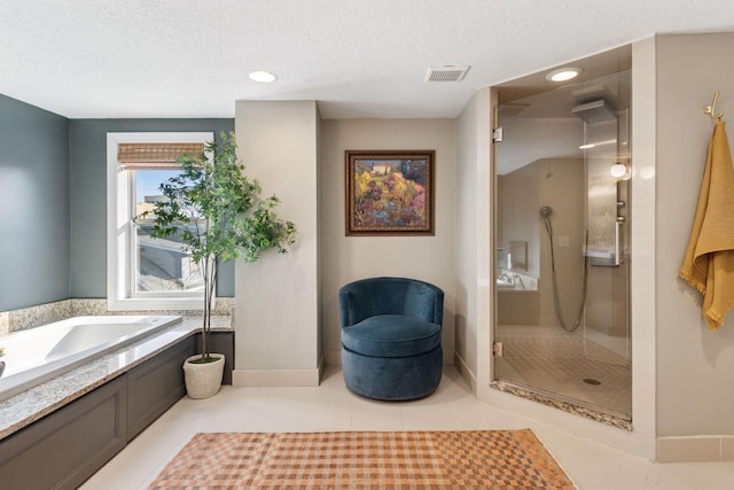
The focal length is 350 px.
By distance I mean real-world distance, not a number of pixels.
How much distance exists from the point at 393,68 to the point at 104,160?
9.14ft

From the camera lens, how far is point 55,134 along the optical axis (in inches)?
120

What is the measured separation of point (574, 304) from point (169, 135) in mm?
3759

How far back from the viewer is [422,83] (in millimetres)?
2447

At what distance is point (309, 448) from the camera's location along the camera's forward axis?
196 cm

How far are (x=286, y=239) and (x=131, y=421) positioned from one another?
59.4 inches

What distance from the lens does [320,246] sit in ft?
10.3

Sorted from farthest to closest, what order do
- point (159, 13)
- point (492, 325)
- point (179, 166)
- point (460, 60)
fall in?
point (179, 166) > point (492, 325) > point (460, 60) > point (159, 13)

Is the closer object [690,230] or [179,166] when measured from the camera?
[690,230]

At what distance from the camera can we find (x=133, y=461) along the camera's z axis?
187 cm

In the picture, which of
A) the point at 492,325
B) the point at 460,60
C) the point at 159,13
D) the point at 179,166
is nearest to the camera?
the point at 159,13

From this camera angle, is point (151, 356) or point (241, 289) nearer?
point (151, 356)

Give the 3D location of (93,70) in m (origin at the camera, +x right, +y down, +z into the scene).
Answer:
(-1.76, -1.12, 2.23)

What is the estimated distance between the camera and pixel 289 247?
9.16 feet

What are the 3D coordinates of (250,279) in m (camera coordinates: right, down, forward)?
(-0.93, 0.28, 2.78)

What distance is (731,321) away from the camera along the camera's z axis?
184 cm

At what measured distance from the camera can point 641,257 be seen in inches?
74.9

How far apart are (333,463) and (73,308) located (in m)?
2.88

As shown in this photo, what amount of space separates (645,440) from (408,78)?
255cm

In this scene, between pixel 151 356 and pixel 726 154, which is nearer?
pixel 726 154

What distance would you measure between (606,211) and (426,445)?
6.33 feet

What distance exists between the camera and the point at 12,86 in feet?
8.09

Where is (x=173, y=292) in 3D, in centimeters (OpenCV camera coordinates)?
(-184, 45, 331)
